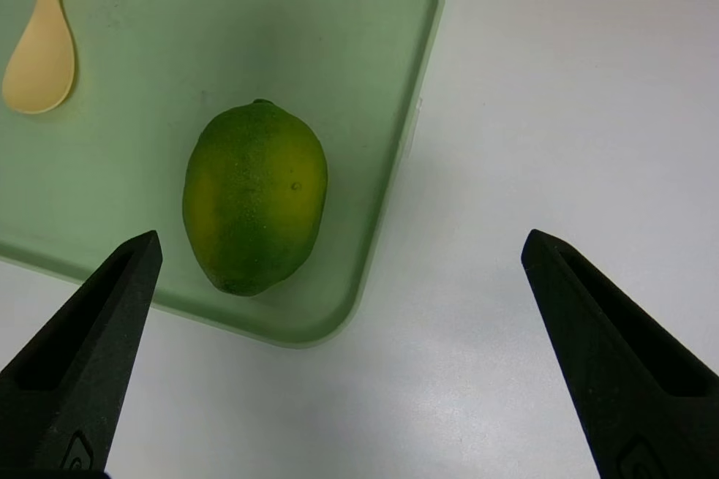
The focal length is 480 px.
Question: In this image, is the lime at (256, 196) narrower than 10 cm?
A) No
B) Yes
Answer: B)

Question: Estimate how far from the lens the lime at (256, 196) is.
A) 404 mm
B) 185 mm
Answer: B)

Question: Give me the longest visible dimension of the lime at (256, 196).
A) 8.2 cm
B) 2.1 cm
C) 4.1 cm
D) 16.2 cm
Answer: A)

